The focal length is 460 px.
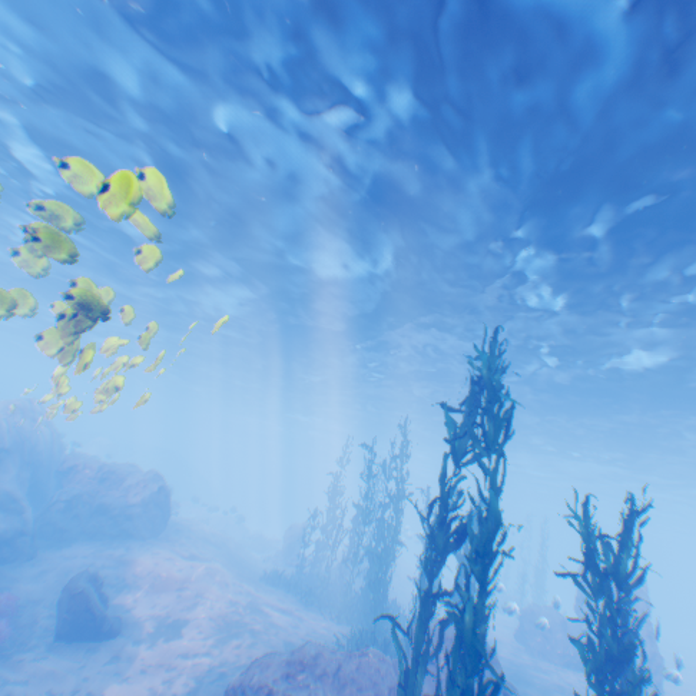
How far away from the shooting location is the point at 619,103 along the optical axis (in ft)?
29.4

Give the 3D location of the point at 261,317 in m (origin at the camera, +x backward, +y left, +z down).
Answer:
(-26.73, 4.88, -1.93)

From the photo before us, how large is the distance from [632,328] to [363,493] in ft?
43.7

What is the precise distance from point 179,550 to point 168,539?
2768mm

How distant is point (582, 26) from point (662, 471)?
1573 inches

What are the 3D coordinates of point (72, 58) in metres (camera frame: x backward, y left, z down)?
(-12.05, 7.25, -7.73)

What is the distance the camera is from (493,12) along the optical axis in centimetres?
800

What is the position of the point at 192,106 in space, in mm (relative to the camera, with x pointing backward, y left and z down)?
(-12525, 4284, -6762)

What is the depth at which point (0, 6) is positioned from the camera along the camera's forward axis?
1112 centimetres

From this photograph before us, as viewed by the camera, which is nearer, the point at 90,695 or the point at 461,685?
the point at 461,685

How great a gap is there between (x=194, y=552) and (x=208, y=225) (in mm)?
14017

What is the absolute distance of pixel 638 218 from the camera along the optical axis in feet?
39.0

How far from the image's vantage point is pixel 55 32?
37.4 ft

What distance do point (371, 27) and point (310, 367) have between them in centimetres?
2635

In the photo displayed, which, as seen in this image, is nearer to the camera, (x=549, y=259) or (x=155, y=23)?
(x=155, y=23)

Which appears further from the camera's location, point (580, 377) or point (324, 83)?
point (580, 377)

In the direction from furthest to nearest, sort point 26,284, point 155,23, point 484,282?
point 26,284, point 484,282, point 155,23

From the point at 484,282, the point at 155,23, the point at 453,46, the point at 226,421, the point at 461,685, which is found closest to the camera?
the point at 461,685

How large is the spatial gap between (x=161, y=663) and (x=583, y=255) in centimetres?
1693

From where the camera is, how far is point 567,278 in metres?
15.4

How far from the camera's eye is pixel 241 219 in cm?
1741

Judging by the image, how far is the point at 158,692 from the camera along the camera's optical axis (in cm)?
1258

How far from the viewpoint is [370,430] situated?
51.3m
